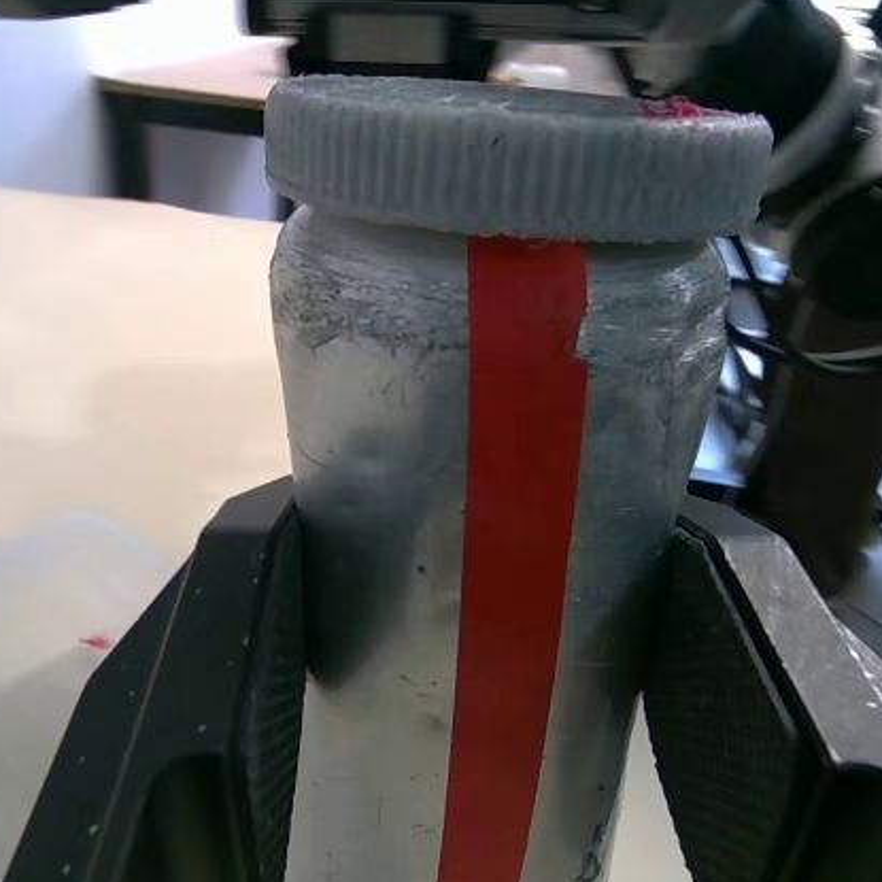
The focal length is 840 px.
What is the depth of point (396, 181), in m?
0.065
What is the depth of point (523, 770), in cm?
8.2
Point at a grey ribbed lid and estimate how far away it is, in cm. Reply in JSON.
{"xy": [468, 158], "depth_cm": 6.3}
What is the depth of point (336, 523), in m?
0.078
